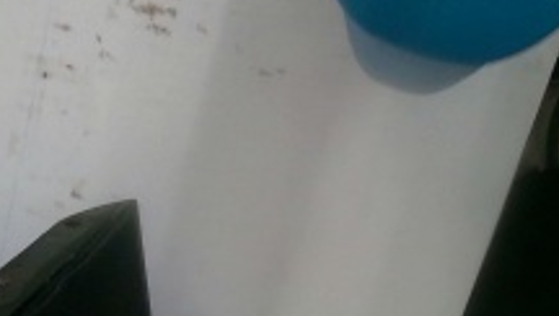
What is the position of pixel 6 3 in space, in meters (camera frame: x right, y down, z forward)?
(-0.166, -0.094, 0.365)

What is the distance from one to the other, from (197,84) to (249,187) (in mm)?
71

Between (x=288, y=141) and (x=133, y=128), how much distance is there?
0.098 meters

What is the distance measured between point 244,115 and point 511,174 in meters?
0.168

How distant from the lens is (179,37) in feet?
1.152

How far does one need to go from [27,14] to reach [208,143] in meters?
0.136

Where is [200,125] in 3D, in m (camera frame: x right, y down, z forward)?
(-0.048, -0.020, 0.355)

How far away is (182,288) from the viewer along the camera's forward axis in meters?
0.369

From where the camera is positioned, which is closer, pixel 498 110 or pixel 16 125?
pixel 498 110

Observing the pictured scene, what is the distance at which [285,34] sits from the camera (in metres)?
0.342

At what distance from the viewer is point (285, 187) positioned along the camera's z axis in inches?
13.87

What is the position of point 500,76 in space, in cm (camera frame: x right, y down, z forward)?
(13.2, -4.9, 32.7)

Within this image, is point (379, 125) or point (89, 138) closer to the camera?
point (379, 125)

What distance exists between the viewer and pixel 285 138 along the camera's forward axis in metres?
0.349

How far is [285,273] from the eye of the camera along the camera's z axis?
359 millimetres

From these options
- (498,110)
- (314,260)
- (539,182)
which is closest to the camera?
(498,110)

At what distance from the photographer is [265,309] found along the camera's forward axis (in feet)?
1.193

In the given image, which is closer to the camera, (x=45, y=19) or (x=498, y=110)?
(x=498, y=110)

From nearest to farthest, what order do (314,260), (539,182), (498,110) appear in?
(498,110) < (314,260) < (539,182)

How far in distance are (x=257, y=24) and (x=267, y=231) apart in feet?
0.418

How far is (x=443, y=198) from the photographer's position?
1.115 feet

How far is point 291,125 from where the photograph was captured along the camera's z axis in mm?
347

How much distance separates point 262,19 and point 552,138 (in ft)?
2.105
